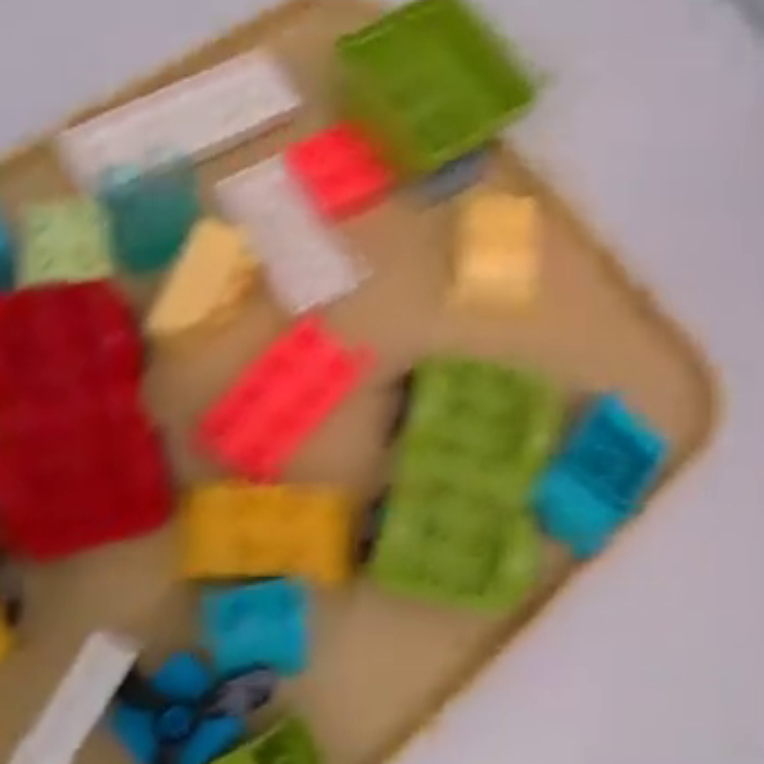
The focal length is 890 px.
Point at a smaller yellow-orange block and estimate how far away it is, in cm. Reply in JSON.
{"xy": [263, 534], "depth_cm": 31.0}
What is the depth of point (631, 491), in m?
0.34
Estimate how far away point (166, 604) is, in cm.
31.4
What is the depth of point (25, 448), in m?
0.29
